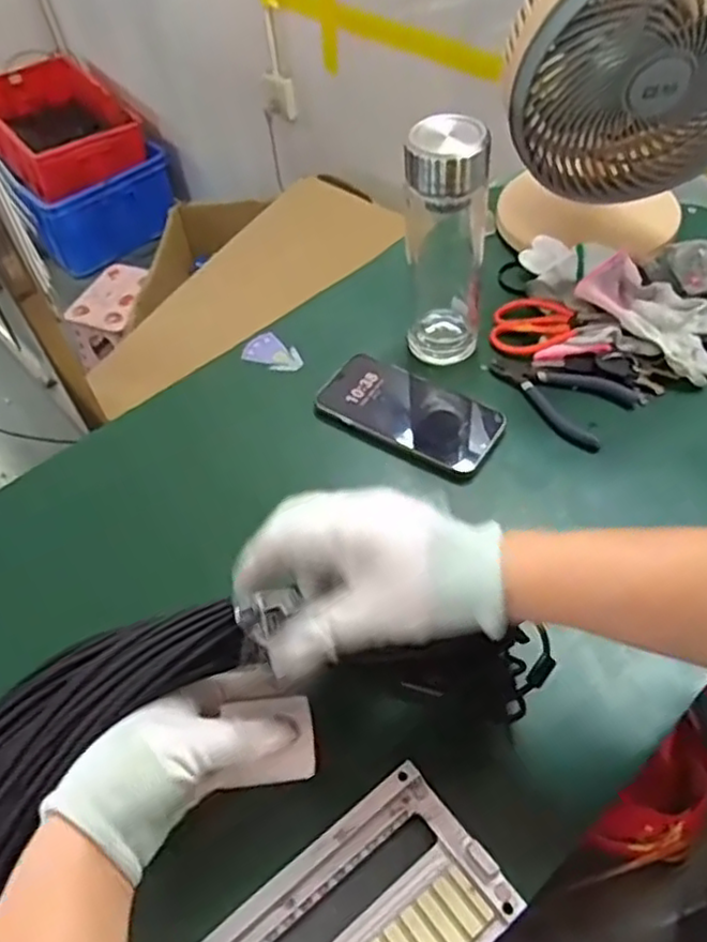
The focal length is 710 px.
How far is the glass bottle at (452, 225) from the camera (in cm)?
61.9
